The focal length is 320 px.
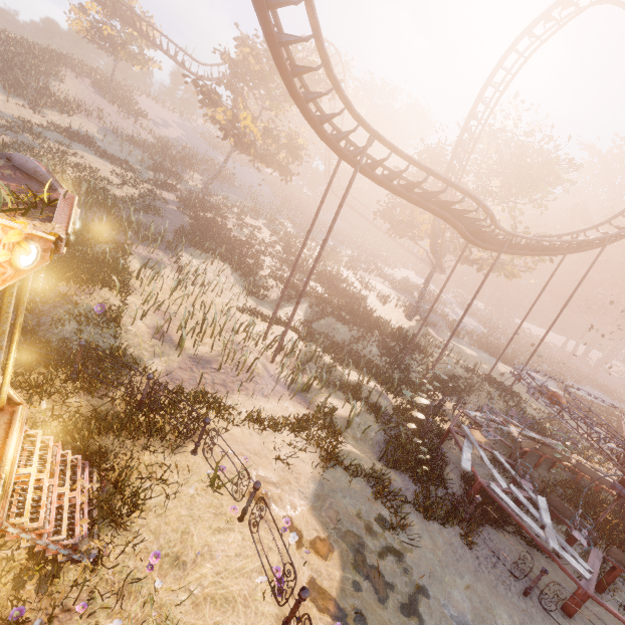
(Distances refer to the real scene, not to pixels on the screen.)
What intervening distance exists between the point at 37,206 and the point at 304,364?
37.2 ft

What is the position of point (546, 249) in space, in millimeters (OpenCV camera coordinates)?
(14074, -3780, 19535)

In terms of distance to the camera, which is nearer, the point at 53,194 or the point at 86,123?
the point at 53,194

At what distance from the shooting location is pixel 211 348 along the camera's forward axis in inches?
470

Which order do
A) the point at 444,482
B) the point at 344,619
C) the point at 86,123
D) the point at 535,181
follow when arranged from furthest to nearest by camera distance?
the point at 86,123
the point at 535,181
the point at 444,482
the point at 344,619

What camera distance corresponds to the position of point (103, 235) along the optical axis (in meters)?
15.4

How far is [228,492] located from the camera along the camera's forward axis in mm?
7187

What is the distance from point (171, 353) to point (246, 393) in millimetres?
2916

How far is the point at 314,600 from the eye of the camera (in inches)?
231

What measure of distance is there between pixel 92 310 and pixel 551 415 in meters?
29.6

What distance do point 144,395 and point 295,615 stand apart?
19.1 feet

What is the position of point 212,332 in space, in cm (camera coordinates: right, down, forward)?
(-399, 78, 1275)

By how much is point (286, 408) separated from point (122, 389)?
520 centimetres

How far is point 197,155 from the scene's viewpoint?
136 ft

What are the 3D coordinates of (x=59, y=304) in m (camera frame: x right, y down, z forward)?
(-8.28, -0.24, 10.44)

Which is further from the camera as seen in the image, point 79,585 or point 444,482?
point 444,482

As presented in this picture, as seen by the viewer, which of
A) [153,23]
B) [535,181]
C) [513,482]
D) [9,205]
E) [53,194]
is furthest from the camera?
[153,23]

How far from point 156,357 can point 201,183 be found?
3077cm

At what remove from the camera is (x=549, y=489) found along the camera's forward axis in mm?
13527

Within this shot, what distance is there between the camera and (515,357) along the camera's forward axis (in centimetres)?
4063

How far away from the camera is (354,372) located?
689 inches

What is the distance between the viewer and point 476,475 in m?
10.8

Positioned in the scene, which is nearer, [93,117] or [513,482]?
[513,482]
